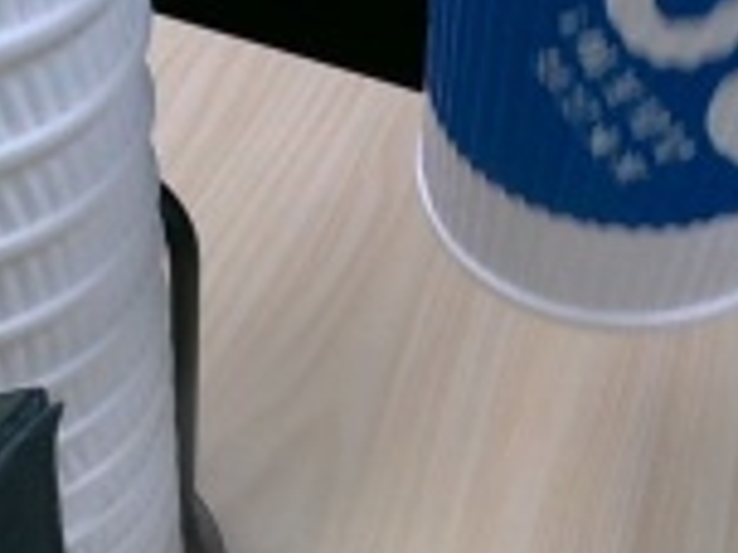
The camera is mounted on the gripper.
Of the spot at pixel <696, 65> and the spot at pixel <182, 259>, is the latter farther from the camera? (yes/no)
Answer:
yes
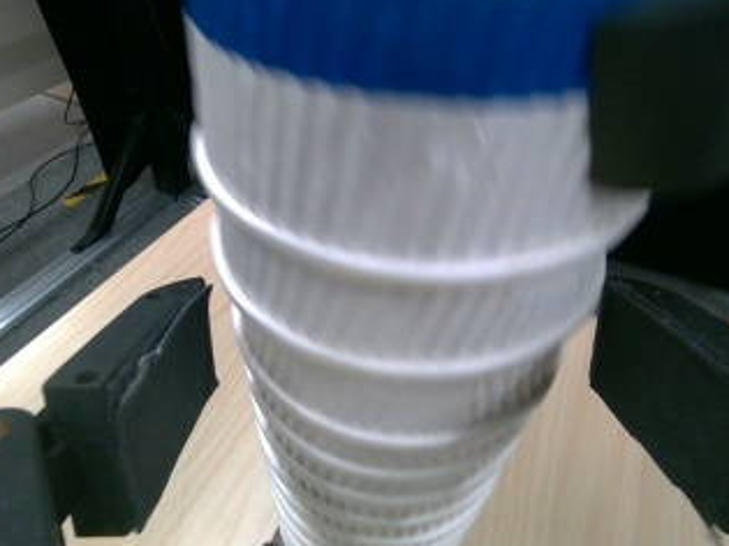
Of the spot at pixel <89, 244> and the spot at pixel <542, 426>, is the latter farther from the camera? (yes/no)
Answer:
no
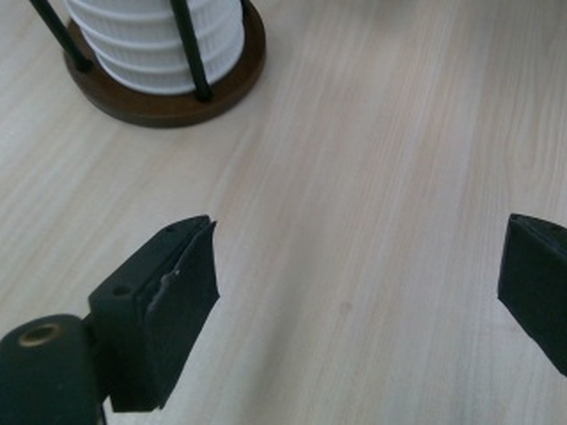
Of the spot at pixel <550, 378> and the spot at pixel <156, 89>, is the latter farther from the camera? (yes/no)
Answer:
yes
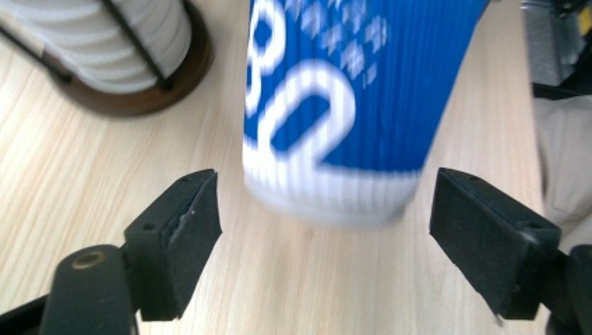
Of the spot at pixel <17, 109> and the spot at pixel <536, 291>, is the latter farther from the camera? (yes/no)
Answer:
no
